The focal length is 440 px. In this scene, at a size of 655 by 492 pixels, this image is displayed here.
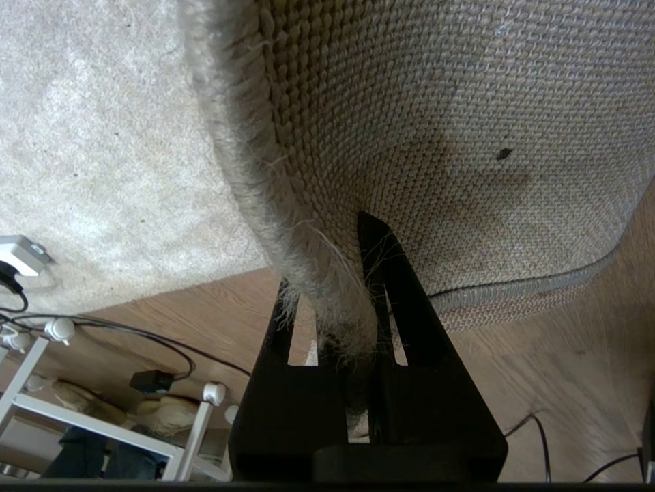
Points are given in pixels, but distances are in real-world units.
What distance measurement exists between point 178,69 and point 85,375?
1.213m

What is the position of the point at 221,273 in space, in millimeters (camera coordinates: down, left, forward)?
(36, 138, 573)

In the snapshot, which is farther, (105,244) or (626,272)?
(105,244)

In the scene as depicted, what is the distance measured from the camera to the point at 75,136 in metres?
0.411

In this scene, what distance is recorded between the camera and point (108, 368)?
1138mm

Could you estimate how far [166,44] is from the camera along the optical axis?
0.315 m

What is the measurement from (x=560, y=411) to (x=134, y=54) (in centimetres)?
79.5

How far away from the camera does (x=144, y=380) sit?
106.8cm

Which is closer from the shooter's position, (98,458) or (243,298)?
(243,298)

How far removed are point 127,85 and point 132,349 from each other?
0.745 m

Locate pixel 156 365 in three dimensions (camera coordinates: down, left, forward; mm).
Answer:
(280, 399, 1013)

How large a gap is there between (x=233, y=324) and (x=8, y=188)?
1.208 feet

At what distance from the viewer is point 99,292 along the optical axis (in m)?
0.705

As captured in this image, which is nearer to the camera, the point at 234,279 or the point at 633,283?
the point at 633,283

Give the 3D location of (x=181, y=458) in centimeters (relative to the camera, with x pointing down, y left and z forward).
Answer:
(44.0, 30.2, 89.4)

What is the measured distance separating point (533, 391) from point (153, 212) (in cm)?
61.9

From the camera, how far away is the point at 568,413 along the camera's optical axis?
2.448 ft

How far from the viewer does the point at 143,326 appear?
0.825 meters

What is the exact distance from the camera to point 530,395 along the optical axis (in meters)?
0.721

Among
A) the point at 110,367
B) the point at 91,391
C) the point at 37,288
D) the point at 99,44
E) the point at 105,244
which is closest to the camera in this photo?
the point at 99,44

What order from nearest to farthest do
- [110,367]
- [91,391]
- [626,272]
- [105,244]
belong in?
[626,272] → [105,244] → [110,367] → [91,391]

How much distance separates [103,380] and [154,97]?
3.770 feet

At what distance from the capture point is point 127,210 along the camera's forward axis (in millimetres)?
499
